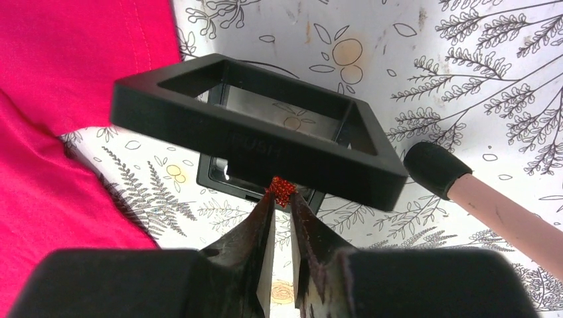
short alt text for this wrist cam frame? Gripper at an open black case
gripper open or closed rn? It looks closed or nearly closed, with the fingertips close together.
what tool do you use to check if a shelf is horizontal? A spirit level
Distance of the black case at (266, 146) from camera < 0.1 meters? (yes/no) Yes.
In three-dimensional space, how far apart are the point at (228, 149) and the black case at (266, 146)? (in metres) 0.009 meters.
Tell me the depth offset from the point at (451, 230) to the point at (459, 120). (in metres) -0.033 meters.
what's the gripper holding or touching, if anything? Its fingertips are at a small reddish-orange textured piece by the edge of the black case.
